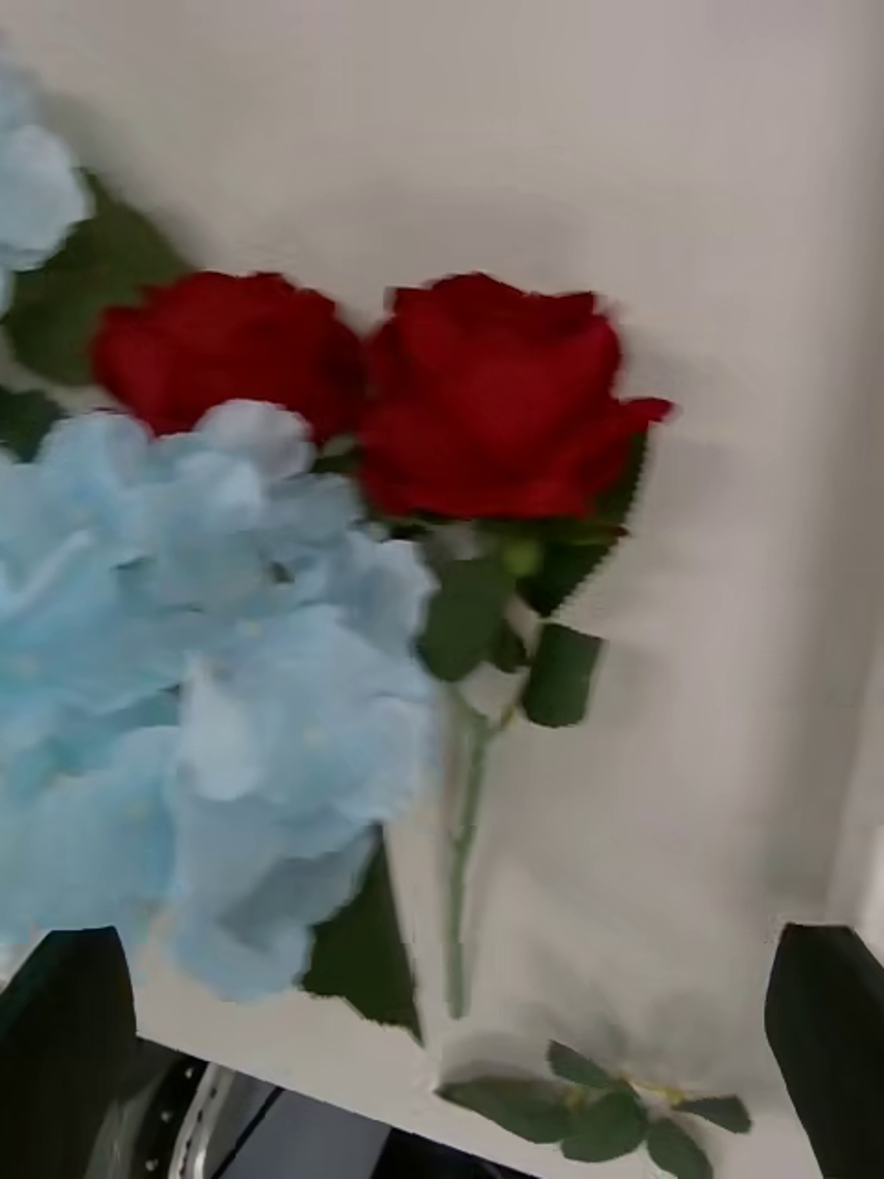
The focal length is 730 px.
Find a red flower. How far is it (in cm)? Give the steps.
Pixel: (185, 350)
Endpoints: (92, 347), (359, 362)
Size in the image = √((359 − 92)² + (362 − 347)²) = 267 px
Actual size ≈ 8.0 cm
Depth = focal length × actual size ÷ size in the image = 730 × 8.0 ÷ 267 = 21.9 cm
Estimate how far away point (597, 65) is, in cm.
19.8
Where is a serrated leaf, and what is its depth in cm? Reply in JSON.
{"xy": [533, 1111], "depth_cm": 33.6}
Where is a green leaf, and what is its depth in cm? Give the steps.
Pixel: (562, 669)
Endpoints: (530, 669), (587, 685)
Size in the image = √((587 − 530)² + (685 − 669)²) = 59 px
Actual size ≈ 2.0 cm
Depth = focal length × actual size ÷ size in the image = 730 × 2.0 ÷ 59 = 24.7 cm
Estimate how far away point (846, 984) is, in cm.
8.3
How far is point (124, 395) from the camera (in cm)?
21.5
